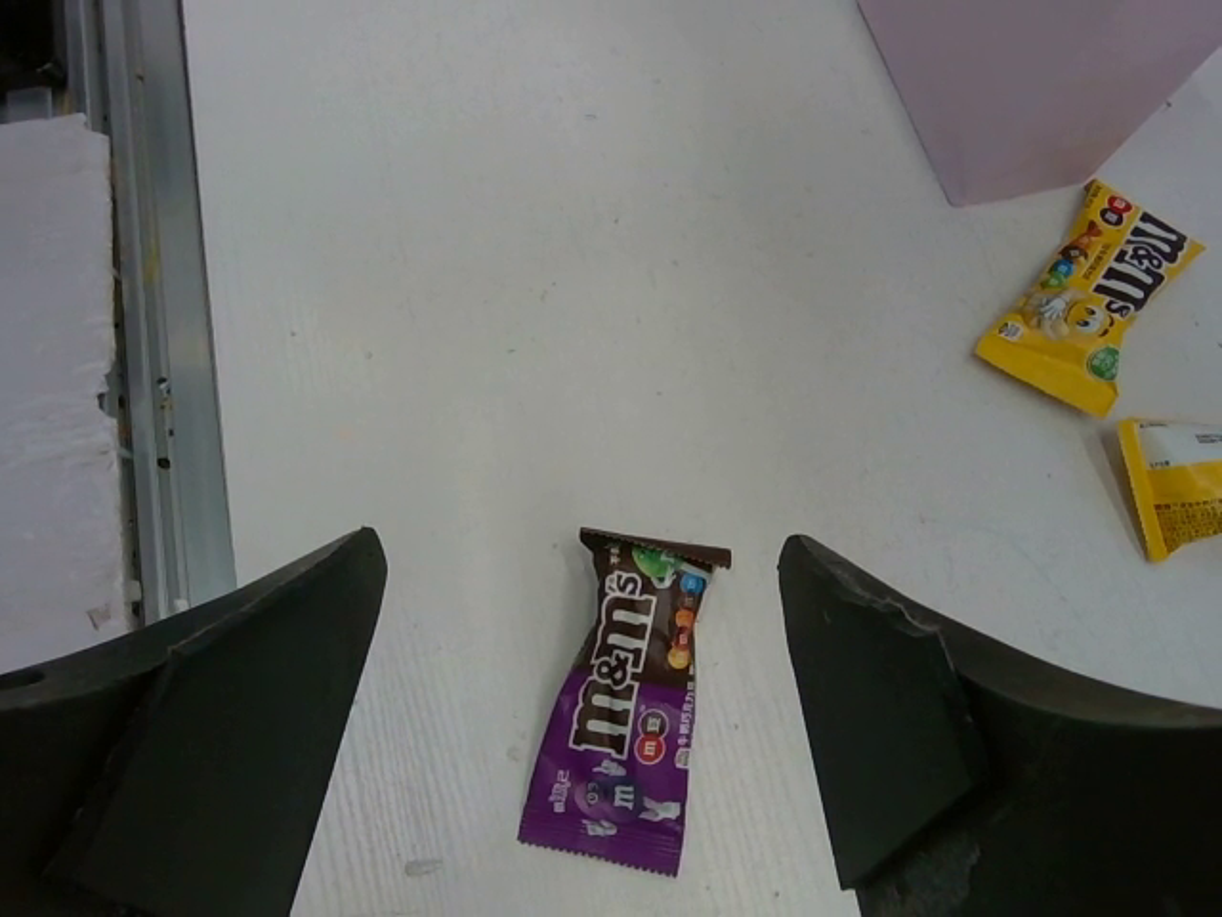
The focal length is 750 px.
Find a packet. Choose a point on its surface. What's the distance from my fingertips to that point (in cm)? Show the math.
Where the fingertips would meet: pixel (579, 553), depth: about 14.9 cm
Packet: pixel (608, 784), depth: about 28.8 cm
Forward = object depth - fingertip depth = 28.8 - 14.9 = 13.9 cm
Right of the fingertips: about 0.5 cm
Down from the fingertips: about 10.5 cm
Total distance = sqrt(forward^2 + right^2 + down^2) = sqrt(13.9^2 + 0.5^2 + 10.5^2) = 17.4 cm
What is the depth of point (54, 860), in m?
0.065
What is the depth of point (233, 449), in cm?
32.9
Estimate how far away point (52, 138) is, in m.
0.372
